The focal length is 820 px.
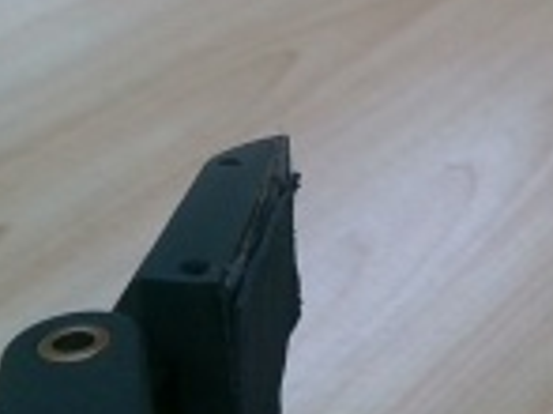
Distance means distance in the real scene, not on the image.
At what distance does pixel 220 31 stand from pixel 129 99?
37mm

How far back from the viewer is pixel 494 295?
22.4cm

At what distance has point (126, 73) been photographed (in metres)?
0.251

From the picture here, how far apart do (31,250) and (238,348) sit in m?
0.160

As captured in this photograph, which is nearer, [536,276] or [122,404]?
[122,404]

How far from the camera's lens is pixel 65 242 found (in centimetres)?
22.5

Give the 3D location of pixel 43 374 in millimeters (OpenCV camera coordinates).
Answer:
(-18, 13, 67)

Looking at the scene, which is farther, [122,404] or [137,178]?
[137,178]

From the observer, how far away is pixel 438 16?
26.9 centimetres

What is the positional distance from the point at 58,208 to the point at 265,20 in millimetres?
88

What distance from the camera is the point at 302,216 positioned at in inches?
9.12

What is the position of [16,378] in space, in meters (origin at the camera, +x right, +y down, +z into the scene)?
(-0.020, 0.013, 0.067)

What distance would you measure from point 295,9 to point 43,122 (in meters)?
0.086

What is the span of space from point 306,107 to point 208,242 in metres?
0.174

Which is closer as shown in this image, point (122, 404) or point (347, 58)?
point (122, 404)

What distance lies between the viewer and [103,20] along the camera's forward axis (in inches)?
10.23

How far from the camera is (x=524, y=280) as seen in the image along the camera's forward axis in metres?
0.226

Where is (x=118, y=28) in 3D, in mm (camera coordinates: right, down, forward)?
(-47, -55, 259)

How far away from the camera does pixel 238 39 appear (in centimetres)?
25.9

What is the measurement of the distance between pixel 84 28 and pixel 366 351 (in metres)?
0.131

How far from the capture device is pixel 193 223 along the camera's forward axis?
3.26 inches
